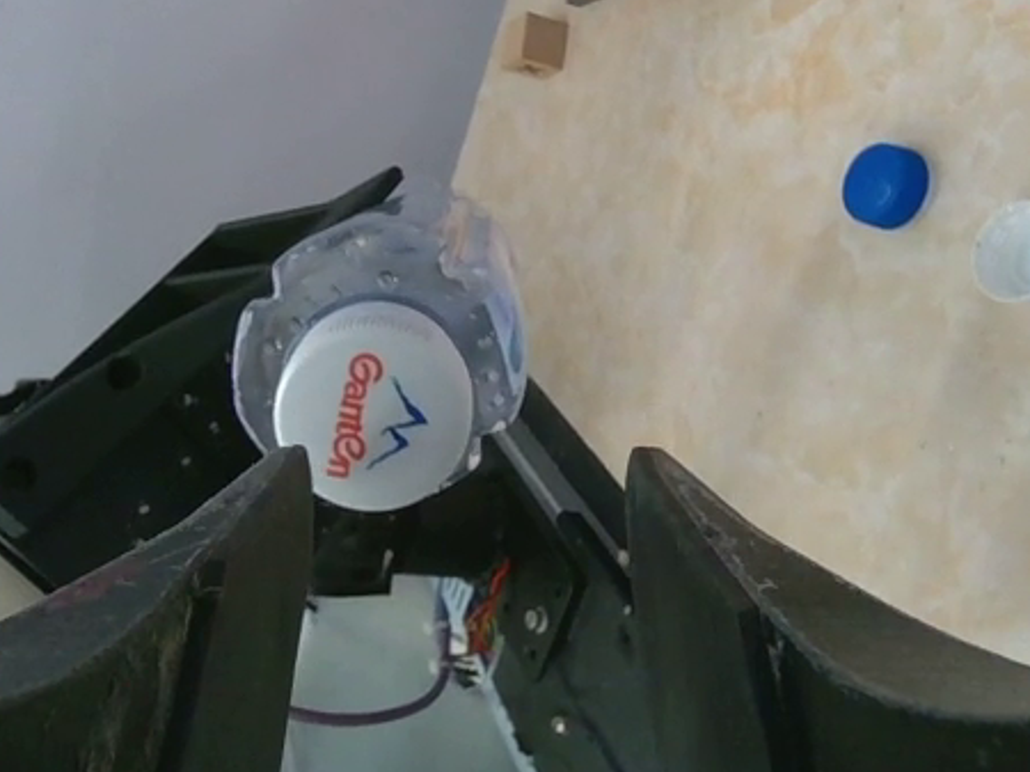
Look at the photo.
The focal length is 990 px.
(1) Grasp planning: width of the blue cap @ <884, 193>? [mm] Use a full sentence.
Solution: The width across the blue cap @ <884, 193> works out to 28 mm.
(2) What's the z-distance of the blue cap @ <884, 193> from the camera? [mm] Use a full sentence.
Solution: The distance between the lens and the blue cap @ <884, 193> is 350 mm.
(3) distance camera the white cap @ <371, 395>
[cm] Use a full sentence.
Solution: Relative to the camera, the white cap @ <371, 395> sits at a depth of 15.7 cm.
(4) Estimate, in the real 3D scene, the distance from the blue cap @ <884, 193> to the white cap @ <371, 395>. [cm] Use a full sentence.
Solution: The straight-line distance between the blue cap @ <884, 193> and the white cap @ <371, 395> is 25.5 cm.
